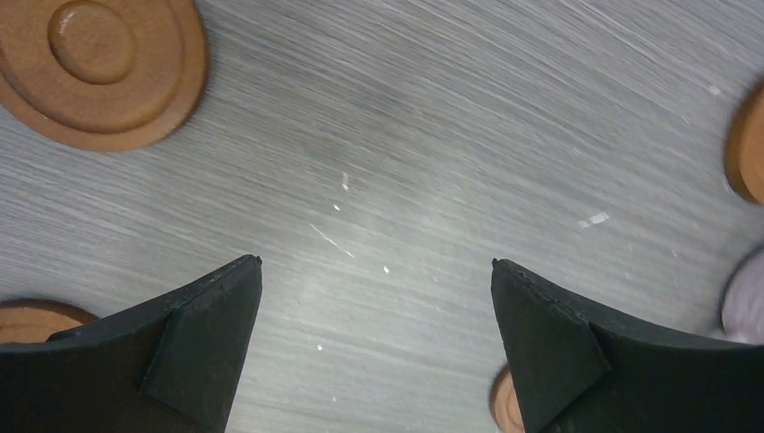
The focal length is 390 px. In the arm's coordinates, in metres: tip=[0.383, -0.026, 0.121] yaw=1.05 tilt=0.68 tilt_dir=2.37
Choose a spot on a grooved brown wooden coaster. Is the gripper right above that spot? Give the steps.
Grooved brown wooden coaster: at (743, 153)
Where the gripper would land: (344, 211)
Offset right in the image ≈ 0.293 m
Offset up in the image ≈ 0.036 m
Image right, in the arm's axes = (cos(yaw), sin(yaw)) = (cos(1.05), sin(1.05)) = (0.498, 0.867)
Image up, in the arm's axes = (-sin(yaw), cos(yaw)) = (-0.867, 0.498)
Move = offset right × image right + offset up × image up = 0.293 × (0.498, 0.867) + 0.036 × (-0.867, 0.498) = (0.115, 0.272) m
Goal = tip + move = (0.383, -0.026) + (0.115, 0.272) = (0.498, 0.246) m
Distance to move = √(0.115² + 0.272²) = 0.295 m
Lined up (within 0.02 m)? 0.295 ≥ 0.02, so no
